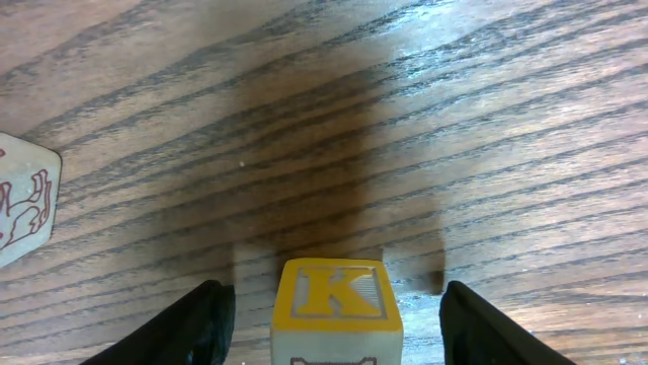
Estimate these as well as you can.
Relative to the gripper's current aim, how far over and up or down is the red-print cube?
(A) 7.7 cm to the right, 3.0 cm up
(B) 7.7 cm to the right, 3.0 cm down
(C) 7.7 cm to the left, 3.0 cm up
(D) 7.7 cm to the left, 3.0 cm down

(C)

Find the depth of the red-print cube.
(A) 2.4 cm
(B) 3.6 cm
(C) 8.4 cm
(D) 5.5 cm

(C)

